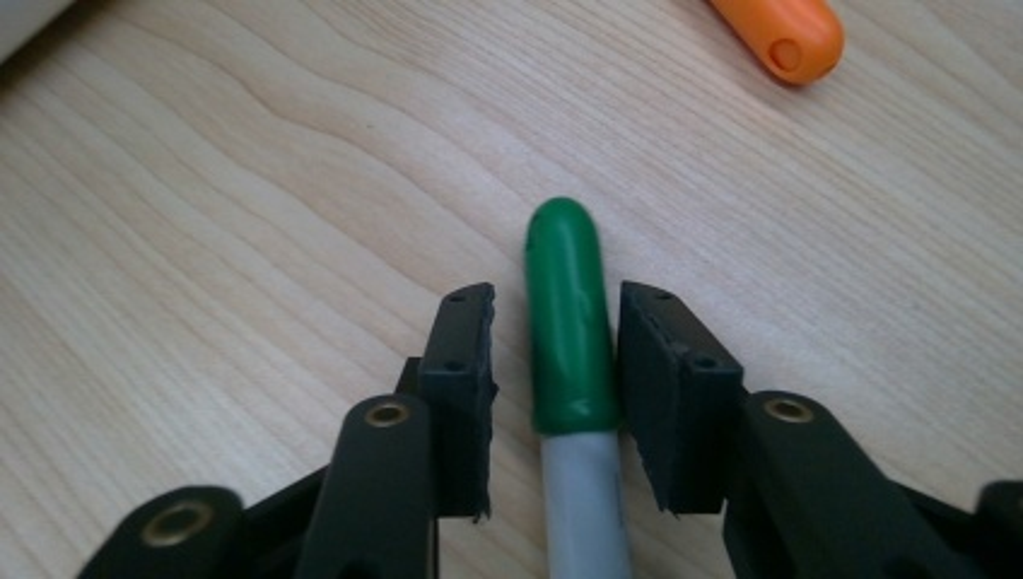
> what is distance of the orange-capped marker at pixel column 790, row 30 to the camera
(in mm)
From where the picture was taken, the orange-capped marker at pixel column 790, row 30 is about 118 mm away.
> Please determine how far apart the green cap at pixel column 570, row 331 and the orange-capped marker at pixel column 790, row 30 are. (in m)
The distance separating the green cap at pixel column 570, row 331 and the orange-capped marker at pixel column 790, row 30 is roughly 0.090 m.
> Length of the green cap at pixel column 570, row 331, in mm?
A ruler laid along the green cap at pixel column 570, row 331 would read about 42 mm.
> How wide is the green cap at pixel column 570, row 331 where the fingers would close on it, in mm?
The span of the green cap at pixel column 570, row 331 from edge to edge is 13 mm.
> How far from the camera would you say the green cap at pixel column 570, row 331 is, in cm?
The distance between the lens and the green cap at pixel column 570, row 331 is 8.7 cm.
